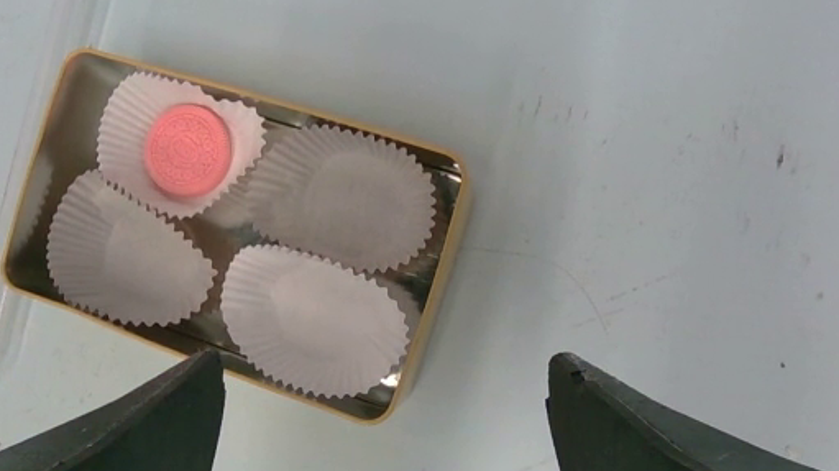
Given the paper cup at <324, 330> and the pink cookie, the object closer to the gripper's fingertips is the paper cup.
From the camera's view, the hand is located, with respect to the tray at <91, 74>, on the right.
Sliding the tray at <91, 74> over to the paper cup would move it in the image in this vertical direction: down.
